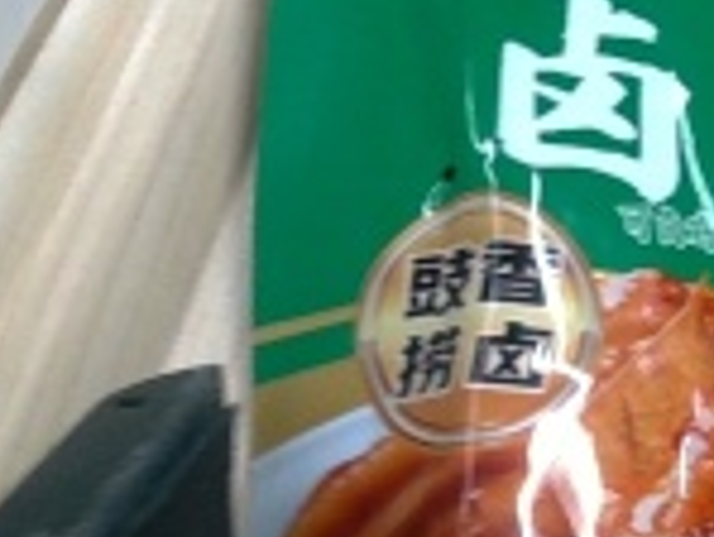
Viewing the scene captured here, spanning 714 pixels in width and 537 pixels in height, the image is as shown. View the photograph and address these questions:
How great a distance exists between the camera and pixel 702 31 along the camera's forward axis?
0.116m

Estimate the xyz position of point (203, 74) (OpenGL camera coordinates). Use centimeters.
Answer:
(-1.8, 2.3, -13.3)

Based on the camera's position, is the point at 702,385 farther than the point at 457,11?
No

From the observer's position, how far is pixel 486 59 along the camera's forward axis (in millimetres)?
114

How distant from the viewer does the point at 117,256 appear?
0.396 feet

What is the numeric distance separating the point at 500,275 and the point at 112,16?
65 millimetres

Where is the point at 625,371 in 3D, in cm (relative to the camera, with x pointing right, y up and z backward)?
(2.5, -1.0, -9.5)

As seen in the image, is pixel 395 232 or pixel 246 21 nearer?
pixel 395 232

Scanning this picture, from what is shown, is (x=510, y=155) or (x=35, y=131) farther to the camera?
(x=35, y=131)

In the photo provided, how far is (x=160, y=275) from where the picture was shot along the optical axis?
0.119 m

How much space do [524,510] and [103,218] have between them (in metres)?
0.061

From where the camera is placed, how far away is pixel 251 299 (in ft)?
0.362

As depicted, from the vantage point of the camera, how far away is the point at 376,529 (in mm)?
92

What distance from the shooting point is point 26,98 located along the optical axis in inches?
5.18

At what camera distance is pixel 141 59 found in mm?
134

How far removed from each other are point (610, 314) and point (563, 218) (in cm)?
1.1

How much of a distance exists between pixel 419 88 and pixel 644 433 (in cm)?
4.6

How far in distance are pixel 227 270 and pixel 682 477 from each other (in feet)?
0.184

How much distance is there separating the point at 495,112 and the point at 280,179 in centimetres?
2.5

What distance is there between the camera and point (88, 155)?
128mm

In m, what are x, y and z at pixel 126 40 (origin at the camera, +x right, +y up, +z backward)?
(-0.028, 0.028, -0.136)
